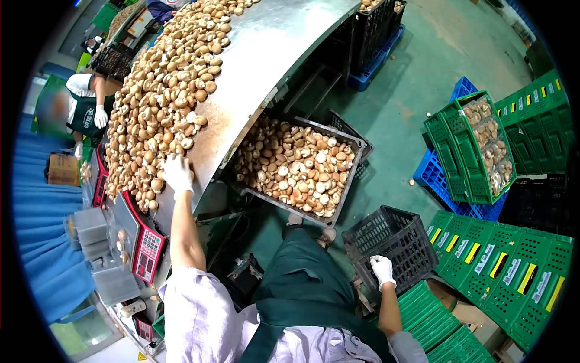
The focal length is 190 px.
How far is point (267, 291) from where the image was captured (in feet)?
1.416

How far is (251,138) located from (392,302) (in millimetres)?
870

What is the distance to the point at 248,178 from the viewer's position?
823mm

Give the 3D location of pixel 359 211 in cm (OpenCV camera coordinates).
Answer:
(43.4, 17.7, 121.5)

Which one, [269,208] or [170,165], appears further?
[269,208]

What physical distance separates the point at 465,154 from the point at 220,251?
1.744 meters

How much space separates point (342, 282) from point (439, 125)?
40.10 inches

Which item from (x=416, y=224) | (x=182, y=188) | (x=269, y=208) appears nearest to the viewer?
(x=182, y=188)

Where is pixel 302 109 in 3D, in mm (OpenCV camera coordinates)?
(40, -499, 1148)

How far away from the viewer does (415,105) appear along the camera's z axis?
3.615 feet

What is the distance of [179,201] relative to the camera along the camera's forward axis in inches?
16.73

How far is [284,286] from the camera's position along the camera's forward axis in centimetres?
44.7

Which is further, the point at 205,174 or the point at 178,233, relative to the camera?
the point at 205,174

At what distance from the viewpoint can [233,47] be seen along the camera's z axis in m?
0.538

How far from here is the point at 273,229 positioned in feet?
4.363

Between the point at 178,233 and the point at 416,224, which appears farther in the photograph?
the point at 416,224

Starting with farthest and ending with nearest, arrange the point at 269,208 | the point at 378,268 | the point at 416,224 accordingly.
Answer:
the point at 269,208 → the point at 416,224 → the point at 378,268

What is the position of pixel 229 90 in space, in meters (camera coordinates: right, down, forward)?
(-0.221, -0.318, 0.531)

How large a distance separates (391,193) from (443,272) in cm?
67.4

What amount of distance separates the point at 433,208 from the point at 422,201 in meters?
0.113

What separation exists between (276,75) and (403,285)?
1.001 metres

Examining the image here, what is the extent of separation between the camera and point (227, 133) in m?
0.526

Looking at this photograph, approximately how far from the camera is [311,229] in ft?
4.105
